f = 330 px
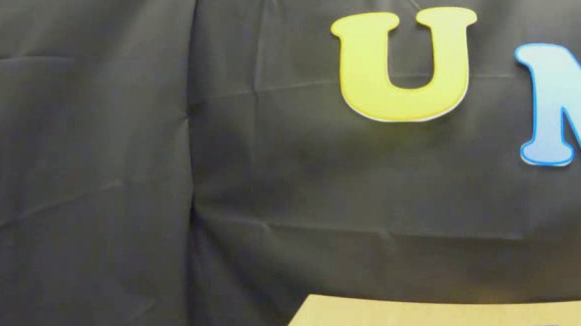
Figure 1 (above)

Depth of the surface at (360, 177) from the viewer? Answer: ~827 millimetres
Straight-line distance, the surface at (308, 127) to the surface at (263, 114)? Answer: ~172 millimetres
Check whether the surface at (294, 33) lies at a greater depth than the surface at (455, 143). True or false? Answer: True
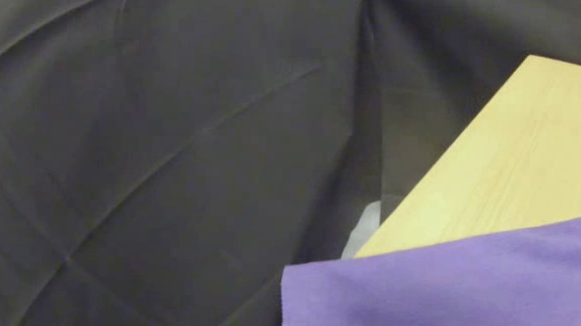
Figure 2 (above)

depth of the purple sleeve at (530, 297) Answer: ~121 millimetres
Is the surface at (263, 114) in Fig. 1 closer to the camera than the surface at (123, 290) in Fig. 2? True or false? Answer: False
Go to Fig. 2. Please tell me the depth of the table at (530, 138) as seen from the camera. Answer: ~246 millimetres
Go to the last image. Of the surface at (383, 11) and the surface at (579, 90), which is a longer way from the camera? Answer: The surface at (383, 11)
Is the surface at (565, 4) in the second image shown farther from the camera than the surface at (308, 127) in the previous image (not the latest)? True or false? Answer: False
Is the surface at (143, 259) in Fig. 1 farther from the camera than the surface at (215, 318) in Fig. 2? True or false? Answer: True
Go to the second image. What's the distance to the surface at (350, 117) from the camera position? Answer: ~864 millimetres
